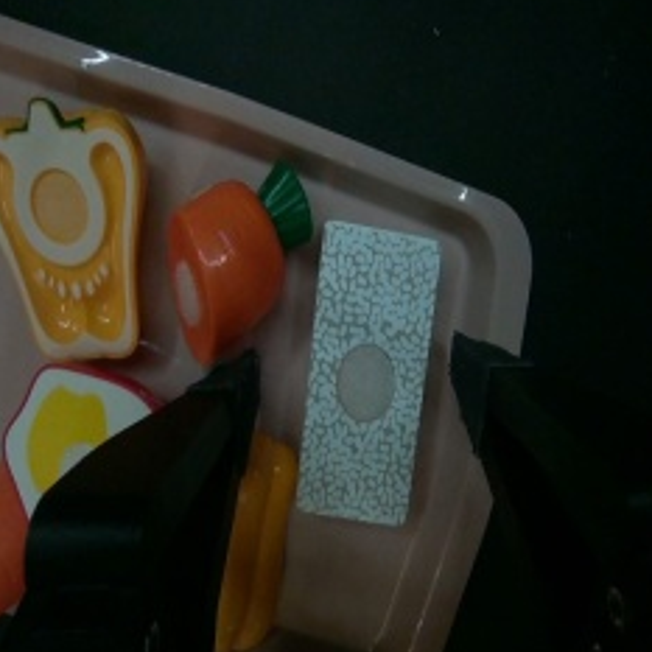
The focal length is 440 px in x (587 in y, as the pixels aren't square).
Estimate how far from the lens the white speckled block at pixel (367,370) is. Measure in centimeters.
14.5cm

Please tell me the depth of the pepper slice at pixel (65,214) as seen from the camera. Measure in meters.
0.137m

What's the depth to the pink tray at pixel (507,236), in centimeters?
15.0cm

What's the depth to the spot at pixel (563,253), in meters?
0.157m

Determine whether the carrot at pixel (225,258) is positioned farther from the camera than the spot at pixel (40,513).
yes

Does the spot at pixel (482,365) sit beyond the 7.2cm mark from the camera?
yes

